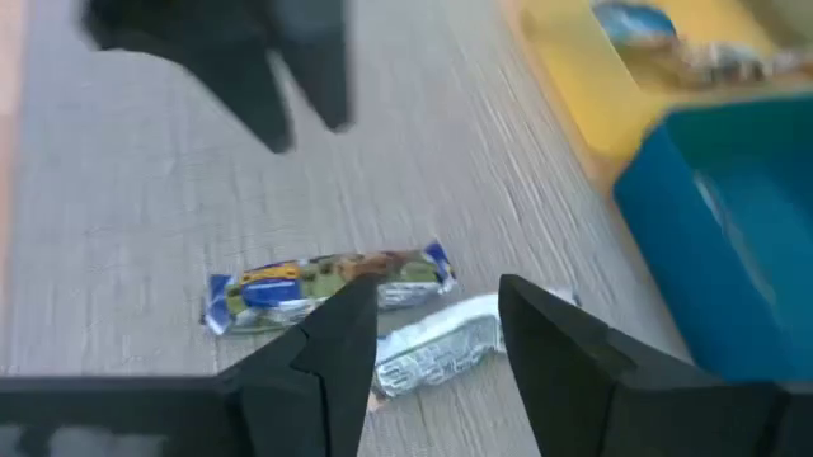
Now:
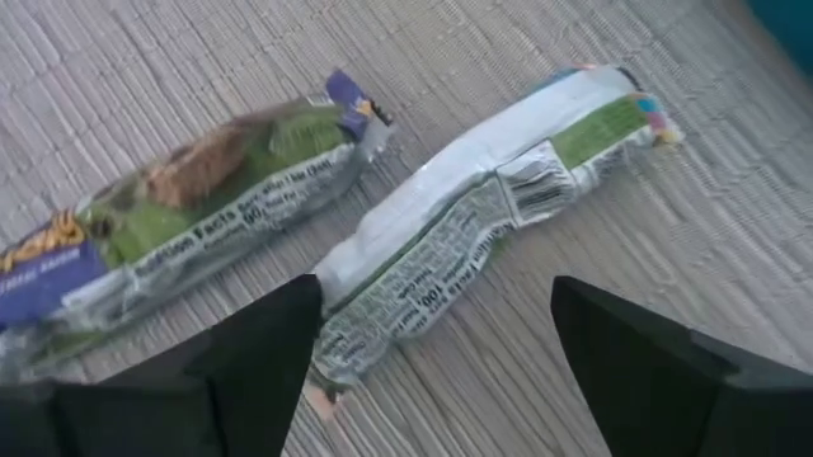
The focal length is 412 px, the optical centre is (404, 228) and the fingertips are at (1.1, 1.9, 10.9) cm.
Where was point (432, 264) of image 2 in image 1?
[453, 349]
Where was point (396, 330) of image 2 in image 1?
[426, 376]
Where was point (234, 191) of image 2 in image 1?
[376, 283]
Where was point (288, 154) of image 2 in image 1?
[407, 276]
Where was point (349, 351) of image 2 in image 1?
[398, 380]
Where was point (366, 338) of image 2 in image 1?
[410, 375]
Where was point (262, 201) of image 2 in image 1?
[384, 292]
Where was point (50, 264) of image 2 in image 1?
[276, 284]
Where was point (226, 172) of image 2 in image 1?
[377, 274]
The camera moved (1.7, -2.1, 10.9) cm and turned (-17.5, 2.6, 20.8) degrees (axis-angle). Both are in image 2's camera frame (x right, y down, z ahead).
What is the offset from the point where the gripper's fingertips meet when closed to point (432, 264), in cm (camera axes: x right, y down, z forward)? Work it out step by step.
Match in image 1: (453, 349)
Lens distortion: small
With the camera's turn undone = (453, 349) rotated by (17.5, -2.6, -20.8) degrees = (449, 201)
Shift in y = 201 − 264 = -63 px
Pixels from centre = 201 − 228 = -27 px
Depth = (focal length × move down − pixels from centre × move ahead) / shift = (412 × (-2.1) − (-27) × 10.9) / (-63) = (-865.2 − (-294.3)) / (-63) = -570.9 / (-63) = 9.1 cm
Right of the camera = (x − centre x) × depth / focal length = (432 − 404) × 9.1 / 412 = 0.6 cm
Down from the camera = (y − centre y) × depth / focal length = (264 − 228) × 9.1 / 412 = 0.8 cm
From the fingertips = (right, down, depth) − fingertips = (0.6, 0.8, 9.1) − (1.1, 1.9, 10.9) = (-0.5, -1.1, -1.8) cm
If I closed now, would that point be between the fingertips? maybe
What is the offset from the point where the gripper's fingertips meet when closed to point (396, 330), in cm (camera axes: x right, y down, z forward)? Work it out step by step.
Match in image 1: (426, 376)
Lens distortion: small
With the camera's turn undone = (426, 376) rotated by (17.5, -2.6, -20.8) degrees = (433, 234)
Shift in y = 234 − 330 = -96 px
Pixels from centre = 234 − 228 = 6 px
Depth = (focal length × move down − pixels from centre × move ahead) / shift = (412 × (-2.1) − 6 × 10.9) / (-96) = (-865.2 − 65.4) / (-96) = -930.6 / (-96) = 9.7 cm
Right of the camera = (x − centre x) × depth / focal length = (396 − 404) × 9.7 / 412 = -0.2 cm
Down from the camera = (y − centre y) × depth / focal length = (330 − 228) × 9.7 / 412 = 2.4 cm
From the fingertips = (right, down, depth) − fingertips = (-0.2, 2.4, 9.7) − (1.1, 1.9, 10.9) = (-1.3, 0.5, -1.2) cm
If I closed now, would that point be between the fingertips? yes
